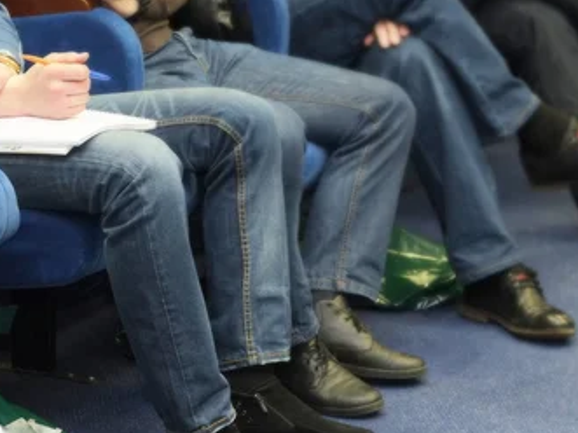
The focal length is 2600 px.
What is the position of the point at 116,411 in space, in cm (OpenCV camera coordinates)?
(-27, 30, 407)

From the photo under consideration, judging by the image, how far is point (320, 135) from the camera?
4348 millimetres

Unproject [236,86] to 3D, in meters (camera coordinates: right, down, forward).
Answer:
(-0.09, -0.22, 4.36)

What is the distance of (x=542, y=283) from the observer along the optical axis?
17.1 ft

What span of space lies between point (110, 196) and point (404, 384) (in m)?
1.12

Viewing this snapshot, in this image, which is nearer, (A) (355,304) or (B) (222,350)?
(B) (222,350)

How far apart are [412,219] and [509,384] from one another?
1.46 meters

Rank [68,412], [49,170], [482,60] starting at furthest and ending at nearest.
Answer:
[482,60] → [68,412] → [49,170]

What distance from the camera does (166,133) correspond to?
3670 millimetres

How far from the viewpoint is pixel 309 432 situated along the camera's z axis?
3.74 metres

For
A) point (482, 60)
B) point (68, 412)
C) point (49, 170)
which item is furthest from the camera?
point (482, 60)

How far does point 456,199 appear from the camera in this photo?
185 inches

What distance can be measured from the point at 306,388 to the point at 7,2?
0.78 metres

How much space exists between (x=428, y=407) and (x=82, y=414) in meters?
0.56

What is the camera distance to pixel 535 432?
4048 mm

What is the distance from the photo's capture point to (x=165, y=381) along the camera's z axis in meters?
3.39

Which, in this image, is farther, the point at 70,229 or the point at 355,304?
the point at 355,304

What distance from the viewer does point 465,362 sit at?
453cm

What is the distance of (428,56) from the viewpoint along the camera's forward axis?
471 centimetres

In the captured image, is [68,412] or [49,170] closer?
[49,170]

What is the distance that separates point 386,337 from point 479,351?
0.18m

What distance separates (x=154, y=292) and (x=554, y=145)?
1925mm

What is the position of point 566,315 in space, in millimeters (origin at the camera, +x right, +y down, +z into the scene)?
(505, 179, 4717)
